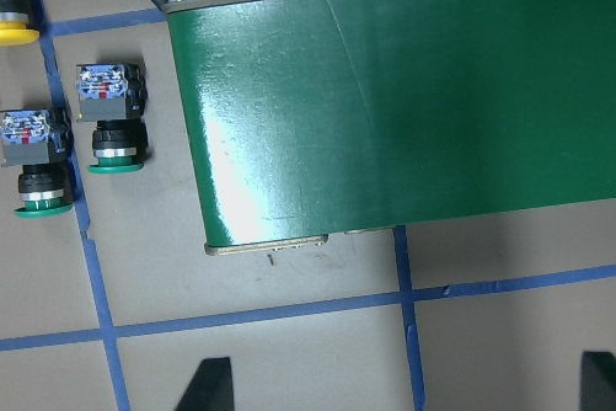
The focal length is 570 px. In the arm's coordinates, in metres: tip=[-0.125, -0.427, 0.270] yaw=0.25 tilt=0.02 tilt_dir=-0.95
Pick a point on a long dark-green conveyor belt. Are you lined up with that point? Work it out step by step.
Long dark-green conveyor belt: pixel (579, 80)
Where the gripper would land: (376, 208)
Gap right in the image: about 0.126 m
Gap up in the image: about 0.078 m
Image right, in the arm's axes = (cos(yaw), sin(yaw)) = (cos(0.25), sin(0.25)) = (0.969, 0.247)
Image up, in the arm's axes = (-sin(yaw), cos(yaw)) = (-0.247, 0.969)
Move = gap right * image right + gap up * image up = 0.126 * (0.969, 0.247) + 0.078 * (-0.247, 0.969) = (0.103, 0.107) m
Goal = tip + move = (-0.125, -0.427) + (0.103, 0.107) = (-0.022, -0.320) m
Distance to move = sqrt(0.103^2 + 0.107^2) = 0.149 m
Lined up (within 0.02 m)? 0.149 >= 0.02, so no
